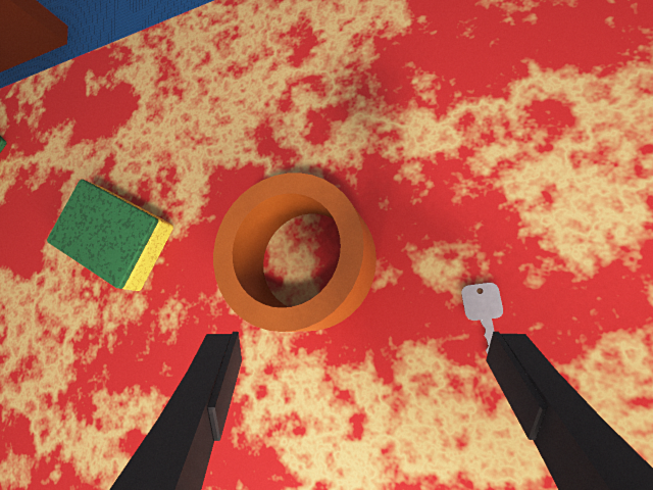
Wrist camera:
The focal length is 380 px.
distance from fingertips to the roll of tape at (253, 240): 0.204 metres.
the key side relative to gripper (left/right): Right.
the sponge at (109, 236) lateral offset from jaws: Left 0.191 metres.
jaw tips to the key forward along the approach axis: 0.132 metres.
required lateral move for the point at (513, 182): Right.
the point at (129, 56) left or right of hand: Left.
